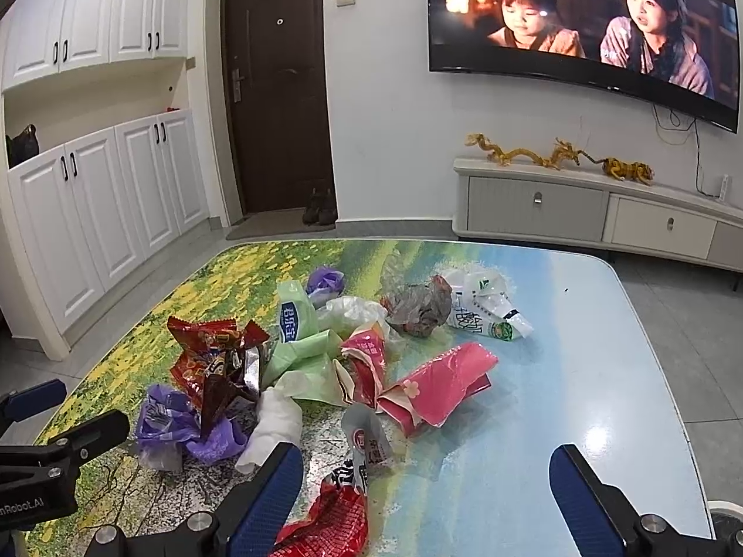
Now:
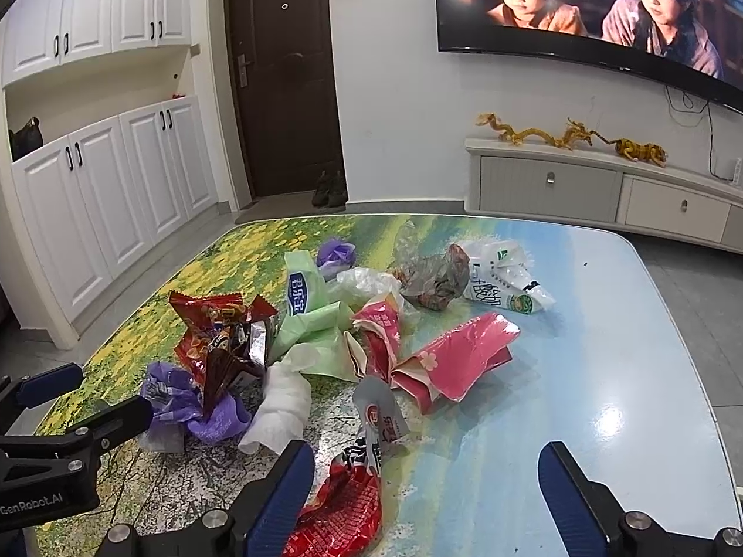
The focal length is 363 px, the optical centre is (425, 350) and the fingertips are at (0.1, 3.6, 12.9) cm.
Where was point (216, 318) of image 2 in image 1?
[211, 344]
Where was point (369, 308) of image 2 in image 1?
[356, 336]
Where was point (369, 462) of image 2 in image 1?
[357, 482]
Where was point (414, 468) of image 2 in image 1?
[398, 488]
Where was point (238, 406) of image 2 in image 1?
[235, 429]
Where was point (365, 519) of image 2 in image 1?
[353, 535]
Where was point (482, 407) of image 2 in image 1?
[462, 431]
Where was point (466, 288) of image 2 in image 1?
[449, 316]
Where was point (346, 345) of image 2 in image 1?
[334, 372]
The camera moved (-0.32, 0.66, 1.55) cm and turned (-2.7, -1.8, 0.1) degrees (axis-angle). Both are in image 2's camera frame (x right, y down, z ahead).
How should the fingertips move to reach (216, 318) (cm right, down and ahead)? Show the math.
Same point in image 1: (211, 344)
Lens distortion: too large to triangulate
Depth by eye ≈ 22.8 cm
Right of the camera ≈ -15.0 cm
Down from the camera ≈ -2.3 cm
Offset = (right, down, depth) − fingertips = (-15.0, -2.3, 22.8) − (0.1, 3.6, 12.9) = (-15.1, -5.9, 9.9) cm
Between the fingers? no
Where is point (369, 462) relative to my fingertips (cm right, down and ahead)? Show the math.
Same point in image 1: (357, 482)
Lens distortion: small
With the camera's turn undone = (357, 482) rotated by (2.7, 1.8, -0.1) degrees = (370, 462)
Shift in x = 370 − 369 = 1 px, too small to triangulate
Depth by eye ≈ 17.1 cm
Right of the camera ≈ -2.7 cm
Down from the camera ≈ 5.5 cm
Offset = (right, down, depth) − fingertips = (-2.7, 5.5, 17.1) − (0.1, 3.6, 12.9) = (-2.8, 1.9, 4.2) cm
Between the fingers? no
